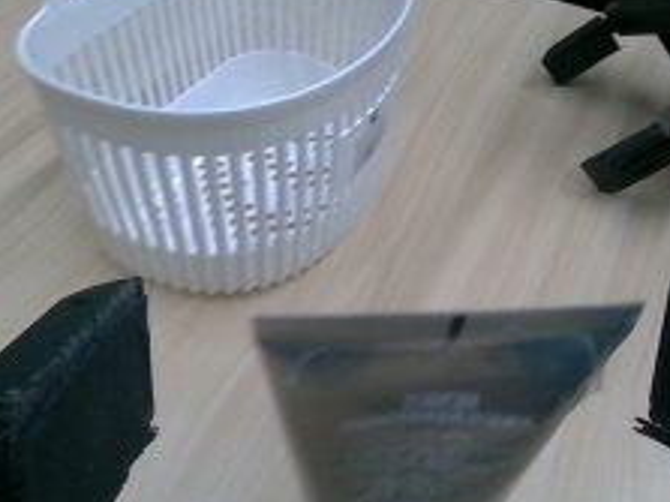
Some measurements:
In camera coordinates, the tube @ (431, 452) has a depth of 12 centimeters.
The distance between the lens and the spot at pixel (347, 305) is 28 centimeters.
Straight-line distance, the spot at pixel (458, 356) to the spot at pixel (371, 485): 4 centimeters.
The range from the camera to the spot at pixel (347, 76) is 22 centimeters.
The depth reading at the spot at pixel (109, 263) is 29 centimeters.
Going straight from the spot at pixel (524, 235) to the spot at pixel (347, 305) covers 10 centimeters.
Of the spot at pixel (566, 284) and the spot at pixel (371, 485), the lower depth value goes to the spot at pixel (371, 485).
